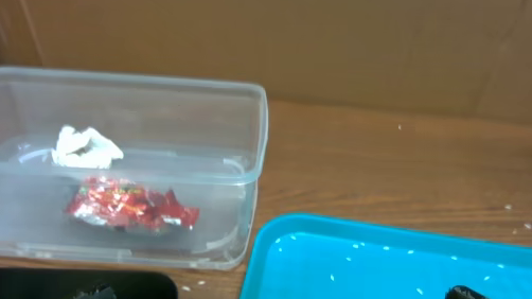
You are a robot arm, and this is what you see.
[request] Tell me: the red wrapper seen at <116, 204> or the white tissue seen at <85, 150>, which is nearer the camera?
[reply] The red wrapper
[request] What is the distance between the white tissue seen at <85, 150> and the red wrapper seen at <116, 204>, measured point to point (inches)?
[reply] 6.2 inches
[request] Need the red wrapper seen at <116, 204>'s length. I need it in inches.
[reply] 3.8 inches
